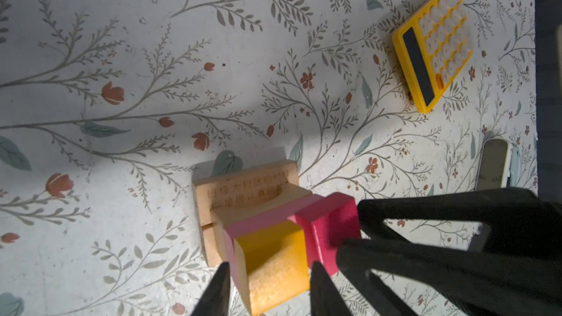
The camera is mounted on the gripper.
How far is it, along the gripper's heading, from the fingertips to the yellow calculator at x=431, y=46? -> 19.5 centimetres
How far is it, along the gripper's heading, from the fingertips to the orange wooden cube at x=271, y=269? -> 0.9 centimetres
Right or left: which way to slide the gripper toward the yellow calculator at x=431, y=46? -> right
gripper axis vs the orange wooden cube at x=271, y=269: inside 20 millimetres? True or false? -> true
